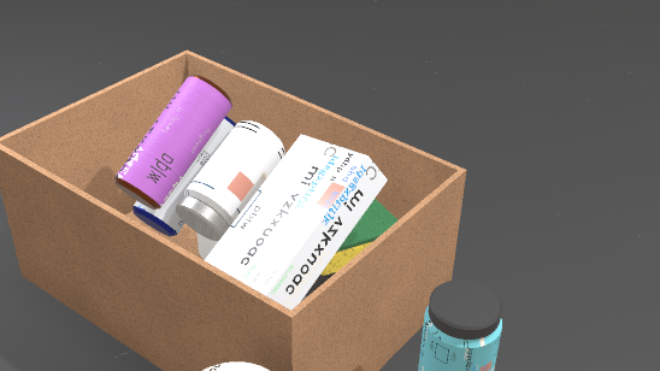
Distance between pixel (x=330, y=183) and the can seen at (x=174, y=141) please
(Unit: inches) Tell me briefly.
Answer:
roughly 7in
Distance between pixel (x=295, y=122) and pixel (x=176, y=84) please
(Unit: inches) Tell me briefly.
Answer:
roughly 6in
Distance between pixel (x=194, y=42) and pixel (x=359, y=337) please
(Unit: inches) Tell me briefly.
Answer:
roughly 30in
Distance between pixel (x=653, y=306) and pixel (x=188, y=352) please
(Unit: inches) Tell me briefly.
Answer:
roughly 20in
